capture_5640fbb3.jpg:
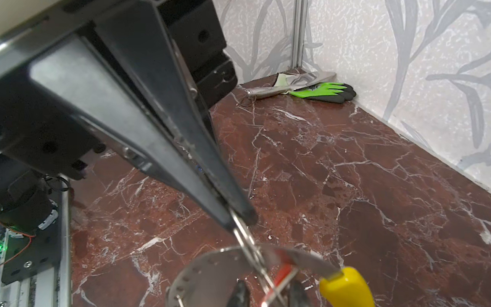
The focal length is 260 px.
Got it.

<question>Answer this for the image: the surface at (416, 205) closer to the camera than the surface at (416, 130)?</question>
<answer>yes</answer>
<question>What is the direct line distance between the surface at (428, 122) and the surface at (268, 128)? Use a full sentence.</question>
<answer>Taking depth into account, the surface at (428, 122) and the surface at (268, 128) are 37.9 centimetres apart.</answer>
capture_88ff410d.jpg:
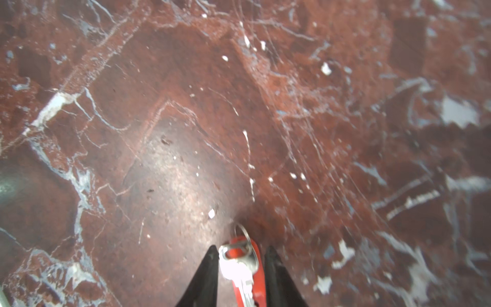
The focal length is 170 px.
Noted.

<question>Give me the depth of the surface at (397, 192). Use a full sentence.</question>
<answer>Along the camera's viewing axis, the surface at (397, 192) is 10.4 centimetres out.</answer>
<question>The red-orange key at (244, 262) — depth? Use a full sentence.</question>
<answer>The range from the camera to the red-orange key at (244, 262) is 10.6 centimetres.</answer>
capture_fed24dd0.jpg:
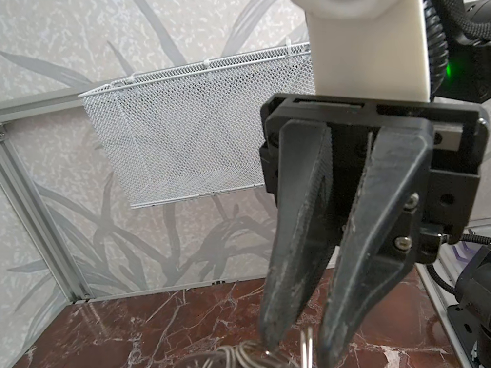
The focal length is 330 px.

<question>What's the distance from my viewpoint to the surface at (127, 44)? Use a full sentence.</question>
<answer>The camera sees the surface at (127, 44) at a depth of 61.0 centimetres.</answer>
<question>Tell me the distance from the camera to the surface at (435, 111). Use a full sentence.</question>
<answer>The distance from the camera to the surface at (435, 111) comes out to 12.6 centimetres.</answer>
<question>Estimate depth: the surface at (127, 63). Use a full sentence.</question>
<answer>The depth of the surface at (127, 63) is 62.1 centimetres.</answer>
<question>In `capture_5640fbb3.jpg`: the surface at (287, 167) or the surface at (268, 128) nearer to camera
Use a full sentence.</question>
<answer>Measured from the camera, the closer of the surface at (287, 167) and the surface at (268, 128) is the surface at (287, 167).</answer>
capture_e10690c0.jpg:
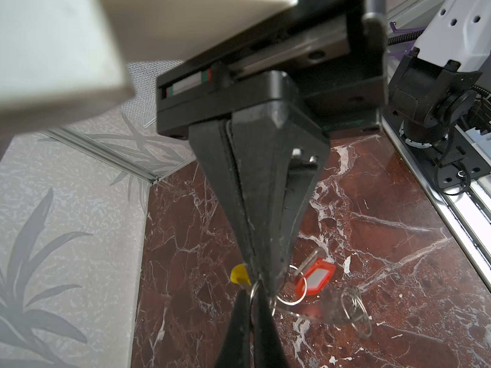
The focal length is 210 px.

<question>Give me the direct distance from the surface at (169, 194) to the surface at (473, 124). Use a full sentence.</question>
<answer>Between the surface at (169, 194) and the surface at (473, 124), the distance is 72.6 centimetres.</answer>
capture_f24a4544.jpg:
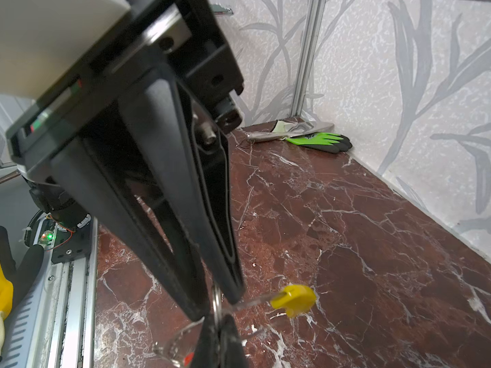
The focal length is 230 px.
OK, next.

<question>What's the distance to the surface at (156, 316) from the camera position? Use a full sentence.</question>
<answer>The range from the camera to the surface at (156, 316) is 35.8 centimetres.</answer>
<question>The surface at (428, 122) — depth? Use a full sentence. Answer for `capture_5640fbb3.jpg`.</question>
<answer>The distance between the lens and the surface at (428, 122) is 57.4 centimetres.</answer>
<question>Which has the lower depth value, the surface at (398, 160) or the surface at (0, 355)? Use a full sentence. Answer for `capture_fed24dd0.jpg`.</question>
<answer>Of the surface at (398, 160) and the surface at (0, 355), nearest the camera position is the surface at (398, 160).</answer>
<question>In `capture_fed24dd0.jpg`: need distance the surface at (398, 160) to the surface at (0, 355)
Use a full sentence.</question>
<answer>Between the surface at (398, 160) and the surface at (0, 355), the distance is 76.6 centimetres.</answer>
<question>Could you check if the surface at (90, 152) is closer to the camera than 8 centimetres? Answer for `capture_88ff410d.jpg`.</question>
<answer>no</answer>
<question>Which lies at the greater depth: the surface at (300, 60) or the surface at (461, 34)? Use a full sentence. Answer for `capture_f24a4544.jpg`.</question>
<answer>As for the surface at (300, 60) and the surface at (461, 34), the farther away is the surface at (300, 60).</answer>
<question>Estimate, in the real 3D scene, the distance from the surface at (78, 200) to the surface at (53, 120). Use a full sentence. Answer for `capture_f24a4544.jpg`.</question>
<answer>The straight-line distance between the surface at (78, 200) and the surface at (53, 120) is 3.2 centimetres.</answer>
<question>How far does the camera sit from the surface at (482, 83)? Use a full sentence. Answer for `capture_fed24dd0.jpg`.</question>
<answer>The distance between the lens and the surface at (482, 83) is 18.5 centimetres.</answer>
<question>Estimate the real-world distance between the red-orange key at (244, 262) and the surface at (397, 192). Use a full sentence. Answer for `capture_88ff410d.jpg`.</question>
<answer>Measured point to point, the red-orange key at (244, 262) and the surface at (397, 192) are 10.2 centimetres apart.</answer>
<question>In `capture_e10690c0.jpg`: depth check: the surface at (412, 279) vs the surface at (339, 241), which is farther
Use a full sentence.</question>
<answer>Comparing the surface at (339, 241) and the surface at (412, 279), the more distant object is the surface at (339, 241).</answer>
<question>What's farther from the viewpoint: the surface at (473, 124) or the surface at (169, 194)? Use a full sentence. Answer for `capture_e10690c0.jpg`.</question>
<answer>Between the surface at (473, 124) and the surface at (169, 194), the greater distance from the camera belongs to the surface at (169, 194).</answer>
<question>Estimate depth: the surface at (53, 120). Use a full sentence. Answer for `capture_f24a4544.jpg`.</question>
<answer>The distance from the camera to the surface at (53, 120) is 8.2 centimetres.</answer>
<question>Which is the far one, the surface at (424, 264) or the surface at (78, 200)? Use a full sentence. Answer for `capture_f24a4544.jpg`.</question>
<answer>In terms of distance to the camera, between the surface at (424, 264) and the surface at (78, 200) the larger belongs to the surface at (424, 264).</answer>
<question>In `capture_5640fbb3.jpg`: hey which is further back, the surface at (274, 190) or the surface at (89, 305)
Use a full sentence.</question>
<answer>Given the surface at (274, 190) and the surface at (89, 305), the farther one from the lens is the surface at (274, 190).</answer>
